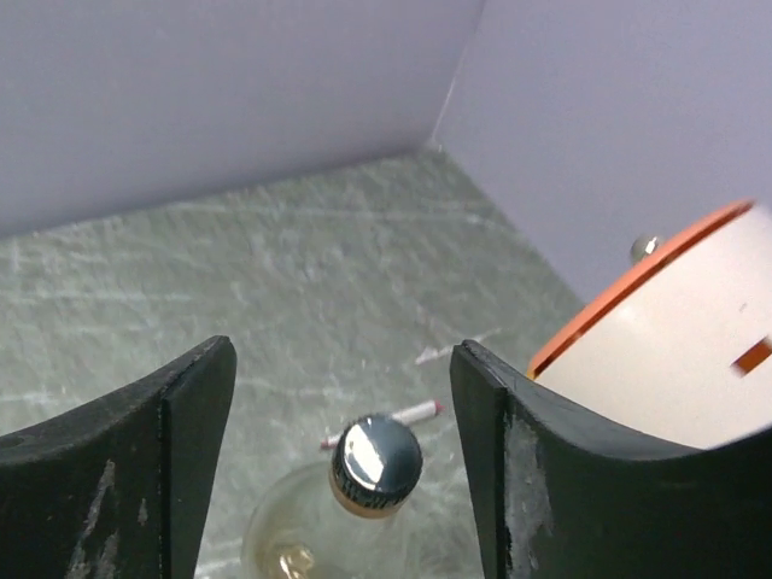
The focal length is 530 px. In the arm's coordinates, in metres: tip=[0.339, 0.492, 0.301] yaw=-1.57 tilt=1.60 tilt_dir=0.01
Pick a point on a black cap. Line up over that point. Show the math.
Black cap: pixel (376, 455)
Going straight down, the gripper lands: below the picture
Offset right in the picture ≈ 0.017 m
Offset up in the picture ≈ -0.015 m, ignoring height (the point only appears above the landing spot because of the viewpoint)
Picture right, in the arm's axes = (cos(yaw), sin(yaw)) = (cos(-1.57), sin(-1.57)) = (0.001, -1.000)
Picture up, in the arm's axes = (-sin(yaw), cos(yaw)) = (1.000, 0.001)
Move = offset right · picture right + offset up · picture up = 0.017 · (0.001, -1.000) + (-0.015) · (1.000, 0.001) = (-0.015, -0.017) m
Goal = tip + move = (0.339, 0.492) + (-0.015, -0.017) = (0.324, 0.475) m
Length of the move = √((-0.015)² + (-0.017)²) = 0.023 m
Lined up to begin with (within 0.02 m)? 0.023 ≥ 0.02, so no
